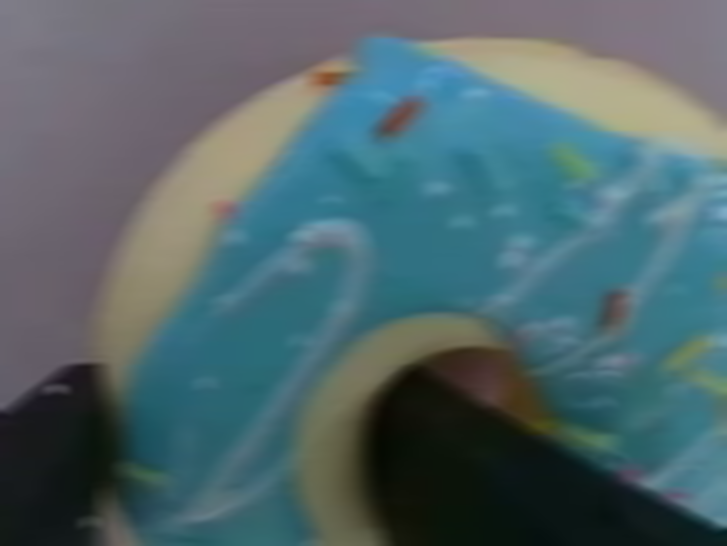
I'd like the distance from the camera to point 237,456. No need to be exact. 0.09 m.
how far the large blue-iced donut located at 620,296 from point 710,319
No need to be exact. 0.01 m.
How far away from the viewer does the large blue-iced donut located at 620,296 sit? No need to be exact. 0.10 m.
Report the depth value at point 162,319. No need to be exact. 0.09 m.
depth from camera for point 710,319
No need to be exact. 0.10 m.
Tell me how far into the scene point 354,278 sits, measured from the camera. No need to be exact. 0.09 m.
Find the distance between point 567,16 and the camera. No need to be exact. 0.13 m.
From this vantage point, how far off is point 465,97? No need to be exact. 0.09 m.
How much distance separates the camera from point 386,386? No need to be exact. 0.10 m.
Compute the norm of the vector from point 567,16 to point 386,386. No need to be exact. 0.06 m.
